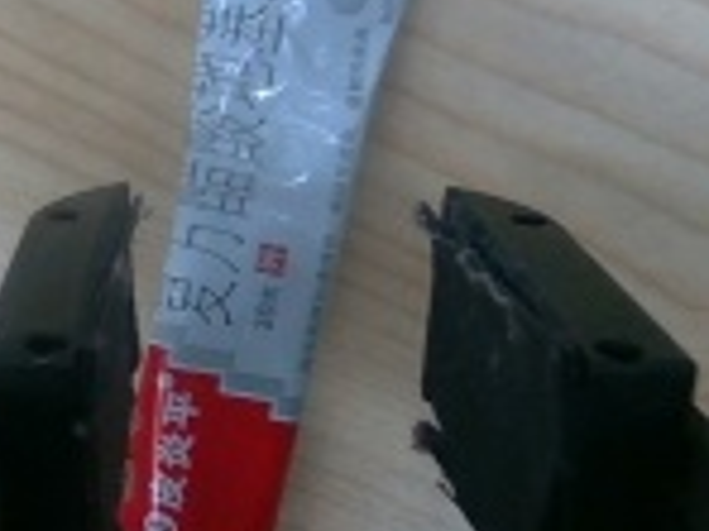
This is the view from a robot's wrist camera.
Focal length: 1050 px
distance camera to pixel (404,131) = 5.7 inches
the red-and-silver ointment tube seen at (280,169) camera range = 5.0 inches
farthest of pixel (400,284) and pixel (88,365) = pixel (400,284)
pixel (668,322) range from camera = 6.0 inches
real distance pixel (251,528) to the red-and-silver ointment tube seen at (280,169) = 1.7 inches
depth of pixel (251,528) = 4.3 inches
